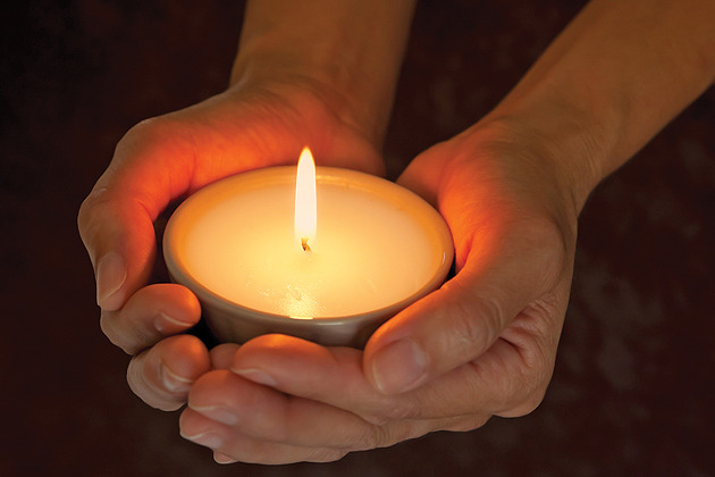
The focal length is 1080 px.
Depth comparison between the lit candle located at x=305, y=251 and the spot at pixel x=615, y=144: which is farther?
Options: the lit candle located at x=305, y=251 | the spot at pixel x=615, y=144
the spot at pixel x=615, y=144
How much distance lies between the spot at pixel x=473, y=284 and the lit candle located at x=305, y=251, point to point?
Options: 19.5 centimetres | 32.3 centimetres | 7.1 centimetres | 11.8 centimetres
7.1 centimetres
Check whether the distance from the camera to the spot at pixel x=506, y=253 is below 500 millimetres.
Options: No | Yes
Yes
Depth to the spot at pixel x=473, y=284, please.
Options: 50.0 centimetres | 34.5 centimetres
34.5 centimetres
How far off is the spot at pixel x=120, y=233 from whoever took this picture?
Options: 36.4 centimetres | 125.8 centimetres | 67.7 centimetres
36.4 centimetres
